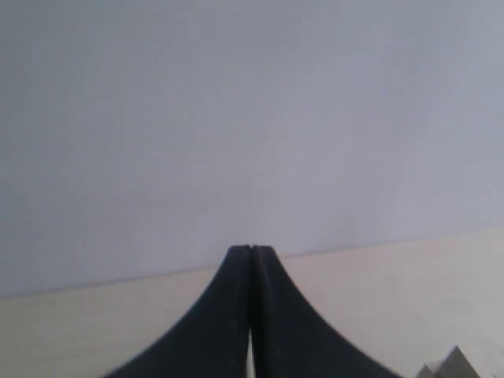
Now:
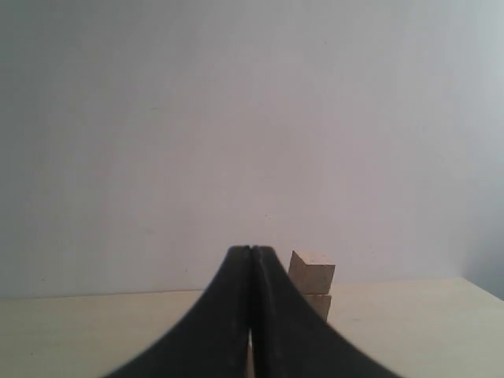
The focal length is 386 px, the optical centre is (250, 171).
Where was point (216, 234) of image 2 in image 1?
[284, 209]
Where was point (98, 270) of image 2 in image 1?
[140, 258]
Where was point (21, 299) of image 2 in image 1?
[51, 295]
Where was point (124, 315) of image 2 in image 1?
[177, 314]
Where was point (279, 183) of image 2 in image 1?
[374, 143]
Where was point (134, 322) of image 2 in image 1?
hidden
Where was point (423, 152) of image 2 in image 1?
out of view
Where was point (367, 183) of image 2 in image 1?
[490, 135]
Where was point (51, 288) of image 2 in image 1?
[85, 281]
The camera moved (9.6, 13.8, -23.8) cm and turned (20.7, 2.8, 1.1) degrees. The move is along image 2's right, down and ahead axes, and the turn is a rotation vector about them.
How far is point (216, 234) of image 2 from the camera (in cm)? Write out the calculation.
Same point in image 1: (284, 209)
Lens distortion: small
Without the rotation = (284, 209) rotated by (-20.7, -2.8, -1.1) degrees = (270, 361)
Parallax in y = 361 - 234 = 127 px
Pixels from centre = 361 - 171 = 190 px
Depth = (focal length * move down - pixels from centre * move ahead) / parallax = (386 * 13.8 - 190 * (-23.8)) / 127 = (5326.8 - (-4522)) / 127 = 9848.8 / 127 = 77.5 cm
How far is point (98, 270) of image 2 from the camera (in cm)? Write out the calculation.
Same point in image 1: (140, 258)
Lens distortion: small
Without the rotation = (140, 258) rotated by (-20.7, -2.8, -1.1) degrees = (102, 432)
Parallax in y = 432 - 270 = 162 px
Pixels from centre = 432 - 171 = 261 px
Depth = (focal length * move down - pixels from centre * move ahead) / parallax = (386 * 13.8 - 261 * (-23.8)) / 162 = (5326.8 - (-6211.8)) / 162 = 11538.6 / 162 = 71.2 cm
